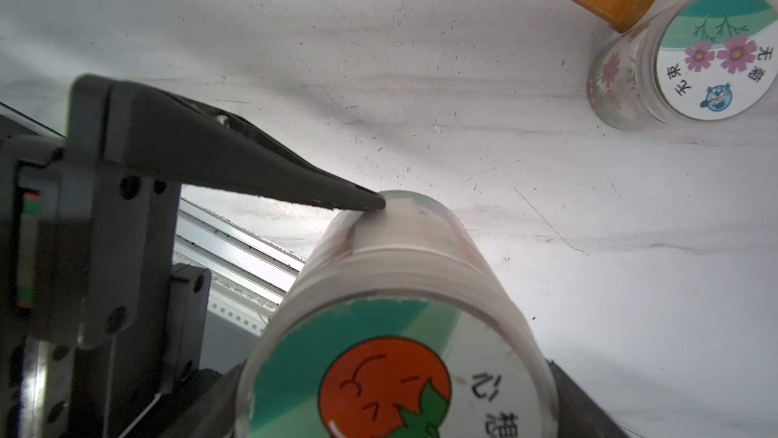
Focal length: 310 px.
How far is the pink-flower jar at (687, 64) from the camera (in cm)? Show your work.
True span ≈ 7.8 cm
Edges: (663, 11), (714, 122)
Span in the image = √((714 − 663)² + (122 − 11)²) = 122 px
Distance = focal length × true span / span in the image = 310 × 7.8 / 122 = 19.8 cm
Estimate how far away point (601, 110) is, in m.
0.29
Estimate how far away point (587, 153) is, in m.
0.30
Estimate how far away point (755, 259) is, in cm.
30.1
